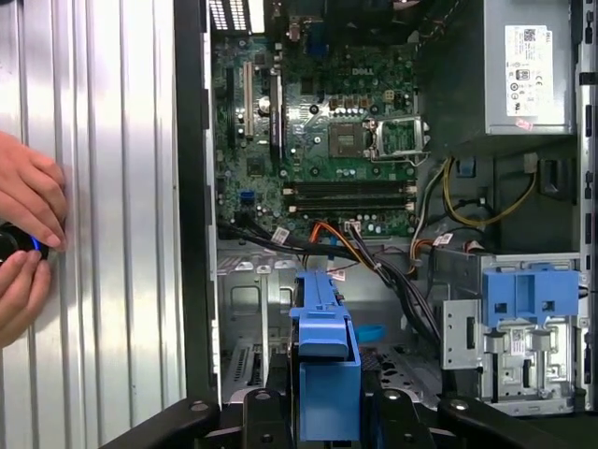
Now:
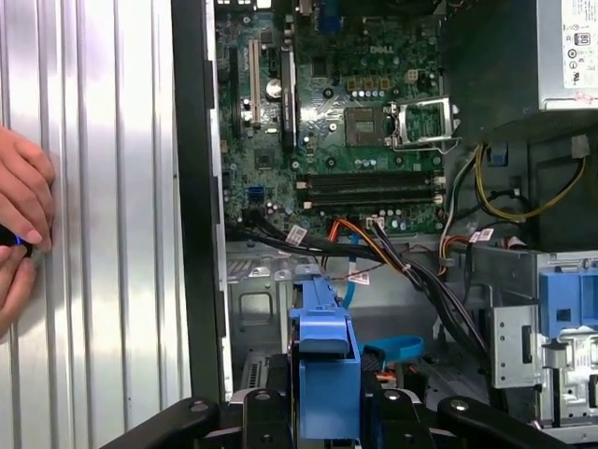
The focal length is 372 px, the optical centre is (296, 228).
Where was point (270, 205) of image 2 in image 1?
[260, 208]
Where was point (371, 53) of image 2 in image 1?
[353, 75]
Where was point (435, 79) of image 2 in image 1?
[410, 99]
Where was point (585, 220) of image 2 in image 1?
[535, 227]
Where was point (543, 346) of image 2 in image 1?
[484, 334]
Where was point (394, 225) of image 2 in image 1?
[370, 229]
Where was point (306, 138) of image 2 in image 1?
[293, 150]
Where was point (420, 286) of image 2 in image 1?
[389, 283]
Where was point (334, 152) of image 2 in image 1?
[318, 162]
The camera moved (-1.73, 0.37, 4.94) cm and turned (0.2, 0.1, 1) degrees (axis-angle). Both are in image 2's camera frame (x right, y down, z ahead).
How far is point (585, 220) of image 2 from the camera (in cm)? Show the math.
Same point in image 1: (535, 227)
Lens distortion: small
With the camera's turn undone = (535, 227) rotated by (-0.2, -0.1, -1) degrees = (534, 224)
Shift in x = 534 − 585 = -51 px
Pixels from centre = 534 − 296 = 238 px
Depth = (focal length × move right − pixels from centre × move ahead) / shift = (372 × (-1.73) − 238 × 4.94) / (-51) = (-643.56 − 1175.72) / (-51) = -1819.28 / (-51) = 35.7 cm
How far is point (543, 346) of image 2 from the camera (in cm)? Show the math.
Same point in image 1: (484, 334)
Lens distortion: small
With the camera's turn undone = (484, 334) rotated by (-0.2, -0.1, -1) degrees = (485, 332)
Shift in x = 485 − 543 = -58 px
Pixels from centre = 485 − 296 = 189 px
Depth = (focal length × move right − pixels from centre × move ahead) / shift = (372 × (-1.73) − 189 × 4.94) / (-58) = (-643.56 − 933.66) / (-58) = -1577.22 / (-58) = 27.2 cm
